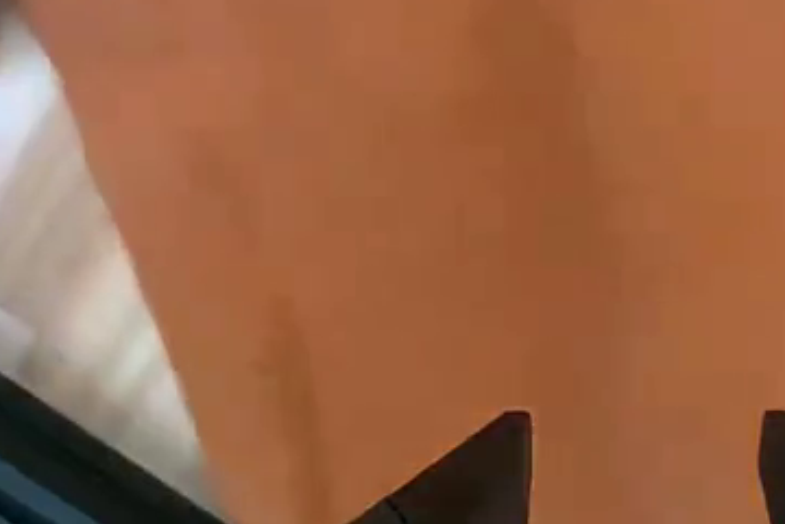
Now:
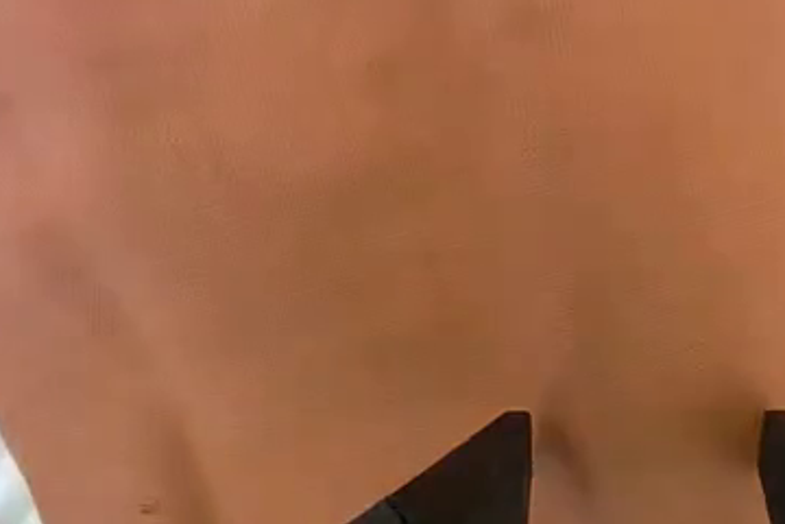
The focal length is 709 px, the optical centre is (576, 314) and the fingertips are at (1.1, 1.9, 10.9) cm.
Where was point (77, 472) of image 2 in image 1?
[207, 341]
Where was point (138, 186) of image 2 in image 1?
[280, 111]
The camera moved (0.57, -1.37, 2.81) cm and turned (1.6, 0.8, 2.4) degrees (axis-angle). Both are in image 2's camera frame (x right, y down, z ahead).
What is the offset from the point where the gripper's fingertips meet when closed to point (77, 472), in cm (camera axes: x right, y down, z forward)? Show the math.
Same point in image 1: (207, 341)
Lens distortion: small
With the camera's turn undone = (207, 341) rotated by (-1.6, -0.8, -2.4) degrees = (196, 377)
Shift in x = 196 - 77 = 119 px
Pixels from centre = 196 - 576 = -380 px
Depth = (focal length × move right - pixels from centre × move ahead) / shift = (709 × 0.57 - (-380) × 2.81) / 119 = (404.13 - (-1067.8)) / 119 = 1471.93 / 119 = 12.4 cm
Right of the camera ≈ -8.9 cm
Down from the camera ≈ 2.8 cm
From the fingertips = (right, down, depth) - fingertips = (-8.9, 2.8, 12.4) - (1.1, 1.9, 10.9) = (-10.0, 0.9, 1.5) cm
Between the fingers? no
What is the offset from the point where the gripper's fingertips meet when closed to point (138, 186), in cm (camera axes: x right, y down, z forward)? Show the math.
Same point in image 1: (280, 111)
Lens distortion: small
With the camera's turn undone = (280, 111) rotated by (-1.6, -0.8, -2.4) degrees = (263, 144)
Shift in x = 263 - 138 = 125 px
Pixels from centre = 263 - 576 = -313 px
Depth = (focal length × move right - pixels from centre × move ahead) / shift = (709 × 0.57 - (-313) × 2.81) / 125 = (404.13 - (-879.53)) / 125 = 1283.66 / 125 = 10.3 cm
Right of the camera = (x - centre x) × depth / focal length = (138 - 576) × 10.3 / 709 = -6.4 cm
Down from the camera = (y - centre y) × depth / focal length = (186 - 314) × 10.3 / 709 = -1.9 cm
From the fingertips = (right, down, depth) - fingertips = (-6.4, -1.9, 10.3) - (1.1, 1.9, 10.9) = (-7.5, -3.8, -0.6) cm
Between the fingers? no
